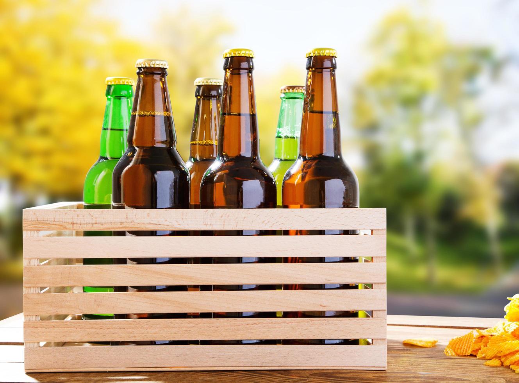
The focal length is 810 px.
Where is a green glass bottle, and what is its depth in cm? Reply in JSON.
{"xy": [108, 162], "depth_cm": 83.1}
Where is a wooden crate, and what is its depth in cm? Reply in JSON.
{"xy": [67, 298], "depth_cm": 68.3}
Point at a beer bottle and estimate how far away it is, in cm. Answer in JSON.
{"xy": [321, 170], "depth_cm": 71.6}
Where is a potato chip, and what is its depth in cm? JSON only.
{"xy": [421, 342], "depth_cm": 75.9}
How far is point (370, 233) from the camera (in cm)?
71.2
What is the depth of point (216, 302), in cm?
68.8
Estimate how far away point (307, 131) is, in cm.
73.5
